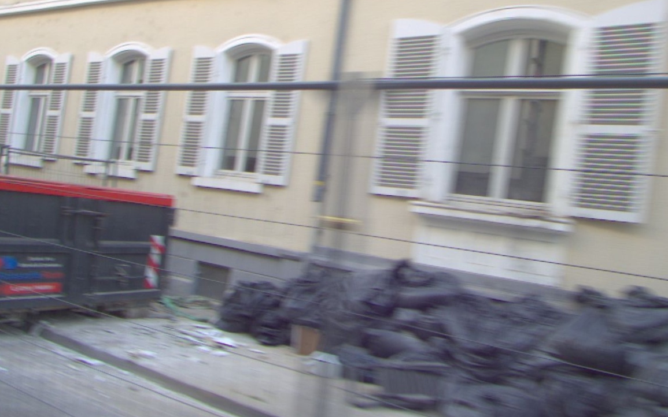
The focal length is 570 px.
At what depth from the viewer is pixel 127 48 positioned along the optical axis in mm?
10615

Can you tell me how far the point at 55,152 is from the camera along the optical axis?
1142 cm

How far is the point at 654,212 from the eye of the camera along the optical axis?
17.8ft

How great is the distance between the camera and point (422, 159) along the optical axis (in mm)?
6844

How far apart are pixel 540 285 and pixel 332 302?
2369 millimetres

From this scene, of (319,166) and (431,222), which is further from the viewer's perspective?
(319,166)

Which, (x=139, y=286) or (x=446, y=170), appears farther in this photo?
(x=139, y=286)

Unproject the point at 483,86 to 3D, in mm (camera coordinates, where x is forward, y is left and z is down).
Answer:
(1731, -459, -360)

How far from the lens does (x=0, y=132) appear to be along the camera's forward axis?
41.5ft

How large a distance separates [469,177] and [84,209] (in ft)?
14.4

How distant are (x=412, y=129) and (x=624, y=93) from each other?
5.54 m

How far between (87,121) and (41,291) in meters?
5.39

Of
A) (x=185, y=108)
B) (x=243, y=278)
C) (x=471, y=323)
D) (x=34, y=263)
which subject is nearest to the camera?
(x=471, y=323)

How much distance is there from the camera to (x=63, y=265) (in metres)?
6.46

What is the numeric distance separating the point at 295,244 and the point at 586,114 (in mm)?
4098

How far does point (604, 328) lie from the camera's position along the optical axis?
16.1ft

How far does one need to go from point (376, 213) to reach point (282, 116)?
216cm

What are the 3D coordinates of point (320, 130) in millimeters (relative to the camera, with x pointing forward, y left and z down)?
(7917, 171, -1021)

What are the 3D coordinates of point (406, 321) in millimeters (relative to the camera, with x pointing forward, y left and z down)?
(5920, -768, 1143)

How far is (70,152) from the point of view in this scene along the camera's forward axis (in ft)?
36.9

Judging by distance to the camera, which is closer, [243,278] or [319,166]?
[319,166]

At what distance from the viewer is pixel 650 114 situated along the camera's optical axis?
5.42 metres

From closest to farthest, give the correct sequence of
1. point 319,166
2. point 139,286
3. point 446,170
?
point 446,170, point 139,286, point 319,166
